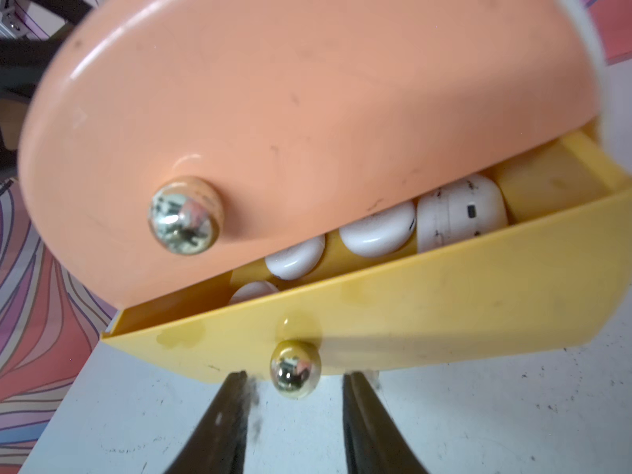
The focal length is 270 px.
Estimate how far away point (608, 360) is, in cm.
16.2
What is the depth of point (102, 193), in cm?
7.9
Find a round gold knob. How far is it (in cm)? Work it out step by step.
Pixel: (296, 361)
Endpoints: (270, 367), (321, 371)
Apparent size = √((321 - 270)² + (371 - 367)²) = 51 px
True size ≈ 2.5 cm
Depth = focal length · true size / apparent size = 270 · 2.5 / 51 = 13.2 cm
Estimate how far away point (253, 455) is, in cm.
24.8
